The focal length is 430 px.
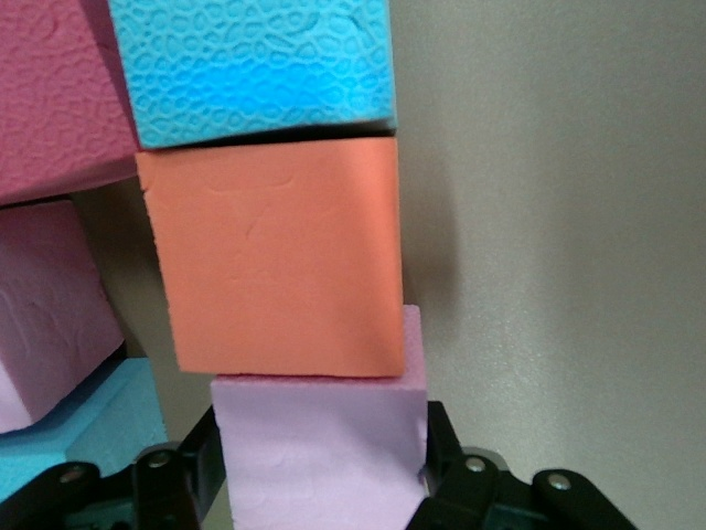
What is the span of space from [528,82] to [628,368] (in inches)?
4.49

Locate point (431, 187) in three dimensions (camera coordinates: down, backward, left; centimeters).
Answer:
(-2.9, -15.3, -2.7)

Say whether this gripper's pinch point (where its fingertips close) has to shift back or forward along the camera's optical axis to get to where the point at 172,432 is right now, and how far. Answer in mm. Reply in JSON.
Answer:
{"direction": "forward", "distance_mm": 29}

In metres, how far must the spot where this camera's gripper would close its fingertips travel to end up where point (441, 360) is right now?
0.052

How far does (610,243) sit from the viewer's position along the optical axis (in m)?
0.152

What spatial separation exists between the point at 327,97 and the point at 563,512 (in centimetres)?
10.3

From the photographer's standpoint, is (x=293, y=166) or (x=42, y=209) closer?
(x=293, y=166)

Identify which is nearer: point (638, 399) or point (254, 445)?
point (254, 445)

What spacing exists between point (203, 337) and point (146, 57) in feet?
0.220

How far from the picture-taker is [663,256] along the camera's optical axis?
0.152m

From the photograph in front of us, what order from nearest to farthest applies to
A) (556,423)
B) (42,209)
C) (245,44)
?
1. (245,44)
2. (42,209)
3. (556,423)

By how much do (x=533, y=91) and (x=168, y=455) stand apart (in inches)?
6.18

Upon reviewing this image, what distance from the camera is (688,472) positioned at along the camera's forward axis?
175 mm

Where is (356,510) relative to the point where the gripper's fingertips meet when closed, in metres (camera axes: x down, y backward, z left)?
(0.008, 0.040, -0.010)

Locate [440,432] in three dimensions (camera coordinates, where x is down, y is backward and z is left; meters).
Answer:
(0.049, -0.129, -0.025)

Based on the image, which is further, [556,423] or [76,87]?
[556,423]

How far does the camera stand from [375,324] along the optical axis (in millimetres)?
106

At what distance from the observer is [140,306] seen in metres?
0.177

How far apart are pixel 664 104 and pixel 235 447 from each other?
6.76 inches

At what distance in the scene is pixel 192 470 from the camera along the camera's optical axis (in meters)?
0.117

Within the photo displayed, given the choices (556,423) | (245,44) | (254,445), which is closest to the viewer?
(245,44)

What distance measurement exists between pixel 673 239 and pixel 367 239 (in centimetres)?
12.0

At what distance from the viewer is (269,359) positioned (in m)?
0.112

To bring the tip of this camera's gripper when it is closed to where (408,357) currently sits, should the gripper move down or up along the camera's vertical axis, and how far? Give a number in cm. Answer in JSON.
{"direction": "up", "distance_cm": 3.7}

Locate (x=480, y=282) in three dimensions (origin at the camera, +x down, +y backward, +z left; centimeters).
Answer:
(0.5, -16.1, -4.7)

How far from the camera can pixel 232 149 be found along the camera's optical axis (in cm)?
9.8

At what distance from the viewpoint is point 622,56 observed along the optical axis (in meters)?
0.136
